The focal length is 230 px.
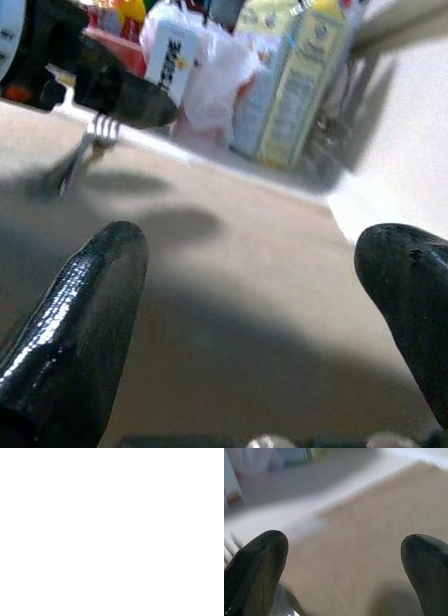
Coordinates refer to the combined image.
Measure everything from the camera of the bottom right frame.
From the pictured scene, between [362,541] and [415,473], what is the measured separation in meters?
0.118

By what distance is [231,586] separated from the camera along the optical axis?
63 millimetres

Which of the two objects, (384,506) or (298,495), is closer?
(384,506)

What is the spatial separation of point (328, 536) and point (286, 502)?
7.7 centimetres

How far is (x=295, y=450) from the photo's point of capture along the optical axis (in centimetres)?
29.6

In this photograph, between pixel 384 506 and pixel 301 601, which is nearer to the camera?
pixel 301 601

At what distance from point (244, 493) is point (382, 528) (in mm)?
172

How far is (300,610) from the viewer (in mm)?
132

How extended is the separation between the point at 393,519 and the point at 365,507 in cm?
3.1

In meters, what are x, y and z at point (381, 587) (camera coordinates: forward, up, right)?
(0.137, -0.033, 0.027)

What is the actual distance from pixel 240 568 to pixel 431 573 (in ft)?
0.212

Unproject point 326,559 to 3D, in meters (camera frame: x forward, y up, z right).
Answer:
(0.161, -0.019, -0.007)

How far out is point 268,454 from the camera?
0.886 feet

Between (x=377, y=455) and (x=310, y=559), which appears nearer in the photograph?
(x=310, y=559)

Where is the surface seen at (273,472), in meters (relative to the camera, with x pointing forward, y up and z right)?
(0.296, 0.080, -0.084)

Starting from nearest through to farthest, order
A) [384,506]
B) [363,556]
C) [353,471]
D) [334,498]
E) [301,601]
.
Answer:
[301,601]
[363,556]
[384,506]
[334,498]
[353,471]

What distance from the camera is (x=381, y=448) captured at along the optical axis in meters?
0.302

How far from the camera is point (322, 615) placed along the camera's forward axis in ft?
0.420

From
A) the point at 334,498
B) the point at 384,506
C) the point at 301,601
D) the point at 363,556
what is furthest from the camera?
the point at 334,498

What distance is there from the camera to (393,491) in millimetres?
219

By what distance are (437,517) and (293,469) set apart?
0.194 metres

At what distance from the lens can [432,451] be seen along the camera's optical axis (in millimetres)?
258

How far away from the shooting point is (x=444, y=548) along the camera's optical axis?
0.265 ft
